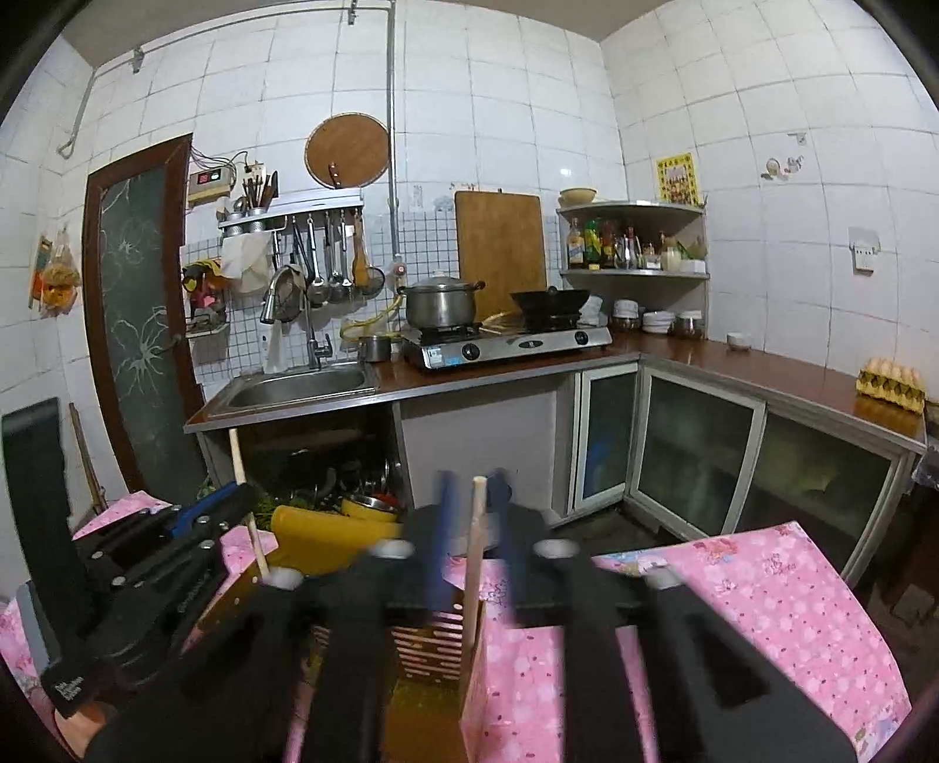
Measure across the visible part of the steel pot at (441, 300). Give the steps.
Real size ≈ 23.4 cm
Edge pixels: (406, 307), (474, 296)
Size in the image = √((474 − 406)² + (307 − 296)²) = 69 px
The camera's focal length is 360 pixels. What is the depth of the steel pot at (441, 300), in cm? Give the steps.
Depth = focal length × real size / size in the image = 360 × 23.4 / 69 = 122.1 cm
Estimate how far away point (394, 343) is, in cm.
143.7
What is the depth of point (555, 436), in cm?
129.2
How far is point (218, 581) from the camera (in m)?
0.104
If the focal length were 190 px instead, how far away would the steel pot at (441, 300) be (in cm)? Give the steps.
Depth = focal length × real size / size in the image = 190 × 23.4 / 69 = 64.4 cm
